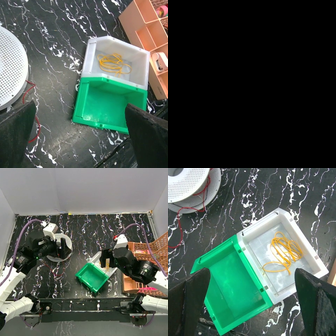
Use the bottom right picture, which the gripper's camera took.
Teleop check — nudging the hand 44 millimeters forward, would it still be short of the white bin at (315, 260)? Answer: yes
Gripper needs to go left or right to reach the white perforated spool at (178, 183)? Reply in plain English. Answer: Compared with the jaws, the white perforated spool at (178, 183) is off to the left.
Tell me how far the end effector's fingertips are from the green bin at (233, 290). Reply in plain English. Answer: The green bin at (233, 290) lies roughly 248 millimeters from the fingertips.
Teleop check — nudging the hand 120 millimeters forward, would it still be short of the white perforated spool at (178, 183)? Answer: yes
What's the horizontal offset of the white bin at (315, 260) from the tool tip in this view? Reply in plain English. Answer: The horizontal offset in the image from the tool tip to the white bin at (315, 260) is 115 millimeters right.
